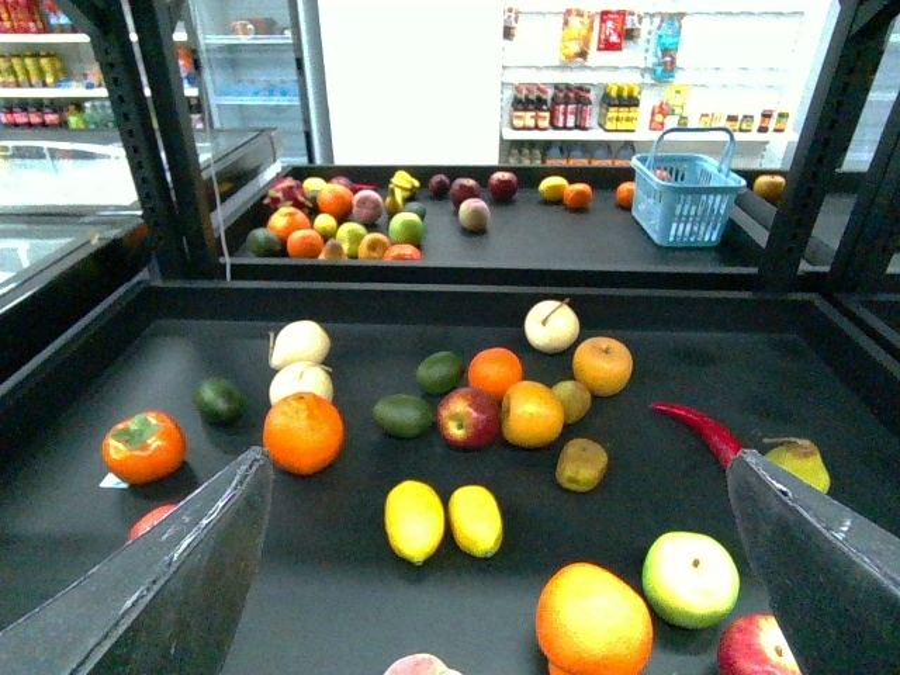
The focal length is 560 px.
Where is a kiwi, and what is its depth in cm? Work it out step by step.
Position in the image: (580, 461)
Endpoints: (573, 491), (590, 440)
Size in the image = √((590 - 573)² + (491 - 440)²) = 54 px
Physical size ≈ 6.4 cm
Distance = focal length × physical size / size in the image = 560 × 6.4 / 54 = 66.4 cm
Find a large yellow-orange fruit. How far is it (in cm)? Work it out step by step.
Position in the image: (594, 619)
Endpoints: (535, 618), (651, 618)
Size in the image = 651 - 535 = 116 px
Physical size ≈ 9.5 cm
Distance = focal length × physical size / size in the image = 560 × 9.5 / 116 = 45.9 cm
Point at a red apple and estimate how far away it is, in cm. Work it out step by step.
Position in the image: (467, 416)
Endpoints: (436, 418), (498, 418)
Size in the image = 498 - 436 = 62 px
Physical size ≈ 7.8 cm
Distance = focal length × physical size / size in the image = 560 × 7.8 / 62 = 70.5 cm
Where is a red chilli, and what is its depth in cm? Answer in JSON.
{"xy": [699, 426], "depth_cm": 73.9}
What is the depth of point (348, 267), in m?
1.065
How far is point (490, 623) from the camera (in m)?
0.526
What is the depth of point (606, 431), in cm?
75.5
